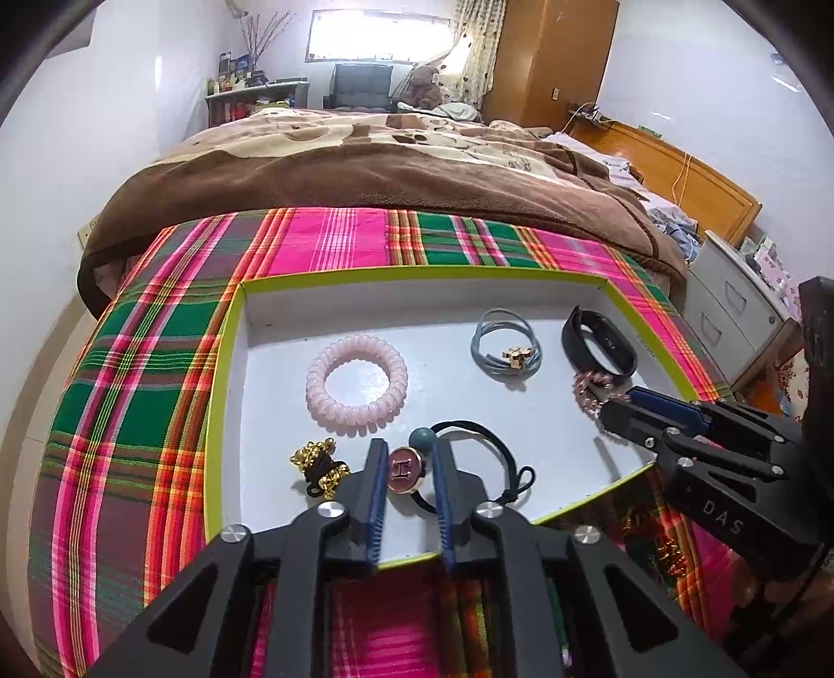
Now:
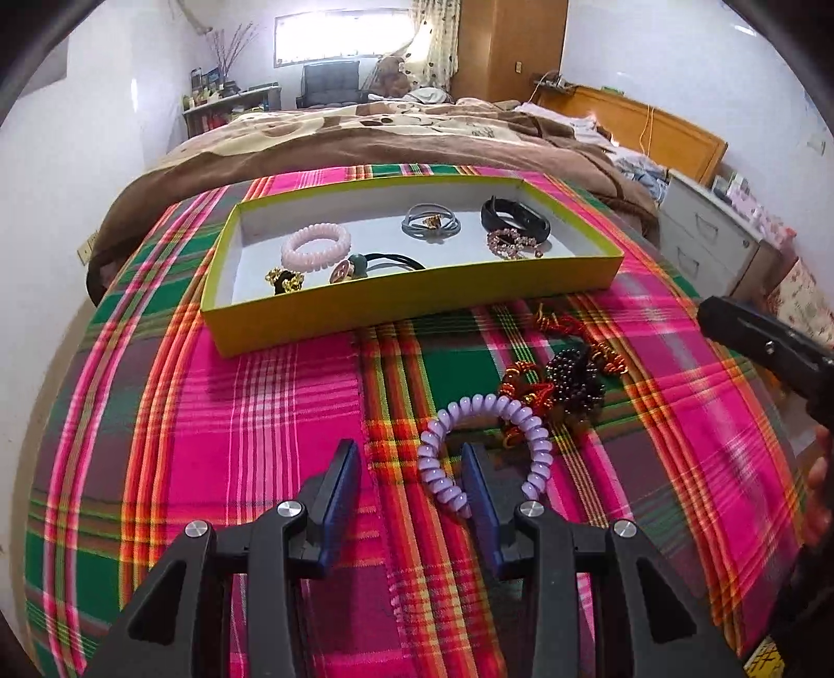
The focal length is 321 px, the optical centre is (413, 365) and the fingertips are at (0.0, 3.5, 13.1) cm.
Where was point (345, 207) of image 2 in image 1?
[396, 304]
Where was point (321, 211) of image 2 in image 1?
[362, 306]
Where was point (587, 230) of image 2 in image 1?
[666, 361]
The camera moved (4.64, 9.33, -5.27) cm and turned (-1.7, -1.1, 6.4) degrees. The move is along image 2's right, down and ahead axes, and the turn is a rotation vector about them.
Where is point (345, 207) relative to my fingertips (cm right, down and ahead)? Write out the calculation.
Match in image 1: (396, 304)
Lens distortion: too large to triangulate
Depth by eye ≈ 25.0 cm
Right of the camera ≈ -5.9 cm
Down from the camera ≈ -13.7 cm
From the fingertips = (right, down, depth) - fingertips = (-5.9, -13.7, 25.0) - (0.0, 3.5, 13.1) = (-5.9, -17.2, 11.9) cm
Between the fingers? no
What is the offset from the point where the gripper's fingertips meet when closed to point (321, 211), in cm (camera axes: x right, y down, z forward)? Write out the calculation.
Match in image 1: (362, 306)
Lens distortion: too large to triangulate
Depth by eye ≈ 24.5 cm
Right of the camera ≈ -7.9 cm
Down from the camera ≈ -13.2 cm
From the fingertips = (right, down, depth) - fingertips = (-7.9, -13.2, 24.5) - (0.0, 3.5, 13.1) = (-7.9, -16.7, 11.4) cm
Between the fingers? no
